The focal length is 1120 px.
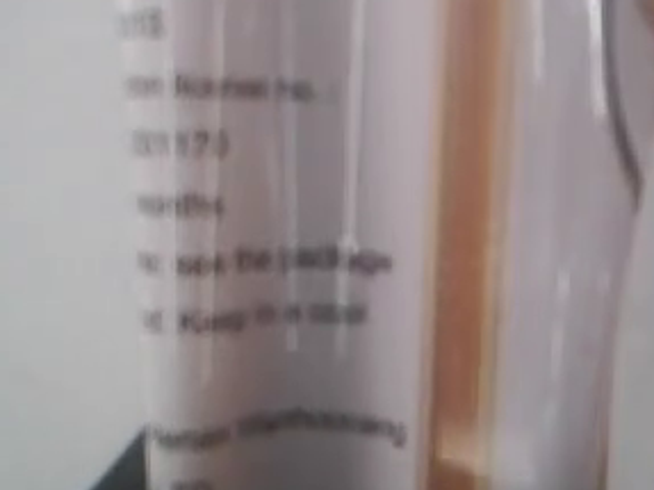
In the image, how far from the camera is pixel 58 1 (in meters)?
0.273

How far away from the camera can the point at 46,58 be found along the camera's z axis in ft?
0.887

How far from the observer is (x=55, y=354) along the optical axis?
25.9cm

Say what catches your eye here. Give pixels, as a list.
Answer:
- noodle pack [308,53]

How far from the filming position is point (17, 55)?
0.886 feet

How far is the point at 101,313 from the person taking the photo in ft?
0.858

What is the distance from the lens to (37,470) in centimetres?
25.4

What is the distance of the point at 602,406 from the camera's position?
26.3 cm

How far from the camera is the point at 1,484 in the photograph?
0.253 m
